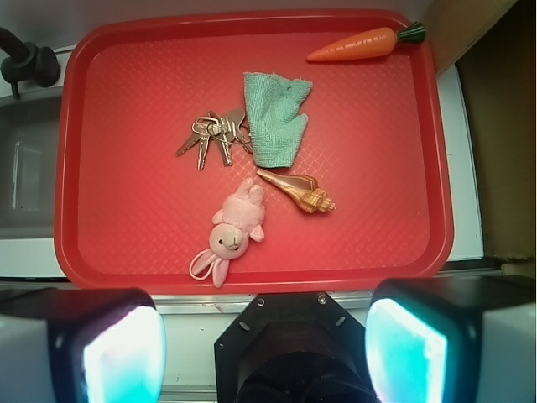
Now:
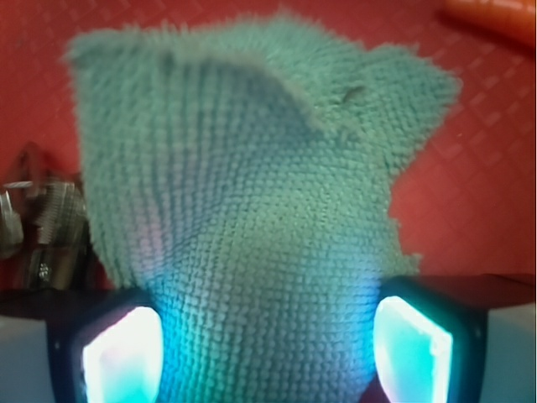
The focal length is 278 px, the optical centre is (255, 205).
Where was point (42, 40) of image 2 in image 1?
[205, 83]
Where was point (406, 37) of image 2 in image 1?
[299, 69]
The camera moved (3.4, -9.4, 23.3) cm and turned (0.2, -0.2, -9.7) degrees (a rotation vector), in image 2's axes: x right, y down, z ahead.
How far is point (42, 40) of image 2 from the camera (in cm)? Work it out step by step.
Match in image 1: (205, 83)
Lens distortion: too large to triangulate
Depth by eye ≈ 7.5 cm
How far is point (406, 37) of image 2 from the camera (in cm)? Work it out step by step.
Match in image 1: (299, 69)
Lens distortion: too large to triangulate
Depth by eye ≈ 7.2 cm
